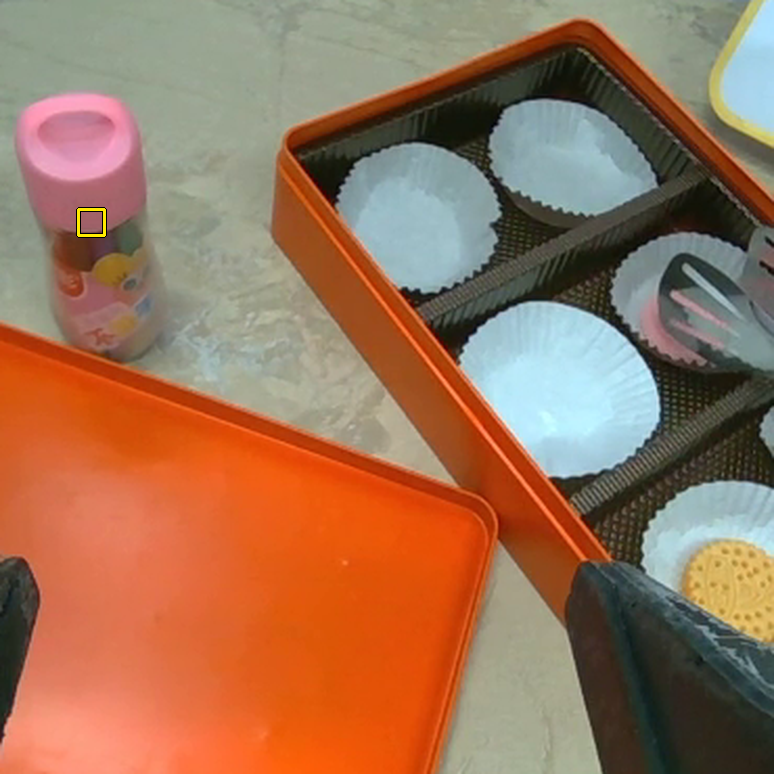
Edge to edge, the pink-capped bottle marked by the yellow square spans 35 millimetres.
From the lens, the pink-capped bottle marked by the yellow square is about 319 millimetres away.
